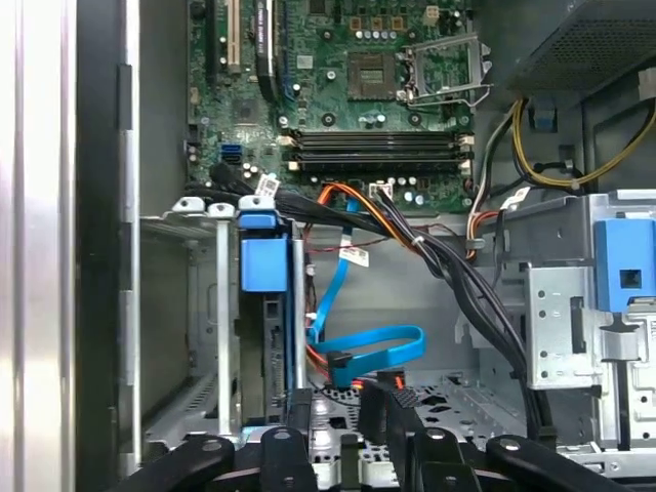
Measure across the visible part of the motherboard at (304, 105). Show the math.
Actual size ≈ 24.5 cm
Endpoints: (188, 103), (472, 108)
Size in pixels = sqrt((472 - 188)^2 + (108 - 103)^2) = 284 px
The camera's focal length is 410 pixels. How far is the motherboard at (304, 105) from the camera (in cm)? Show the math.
Distance from the camera = focal length * actual size / size in pixels = 410 * 24.5 / 284 = 35.4 cm
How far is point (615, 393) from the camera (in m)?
0.204
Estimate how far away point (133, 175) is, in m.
0.191
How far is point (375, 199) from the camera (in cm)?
31.5
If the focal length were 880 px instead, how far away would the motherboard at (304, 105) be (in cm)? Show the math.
Distance from the camera = focal length * actual size / size in pixels = 880 * 24.5 / 284 = 75.9 cm
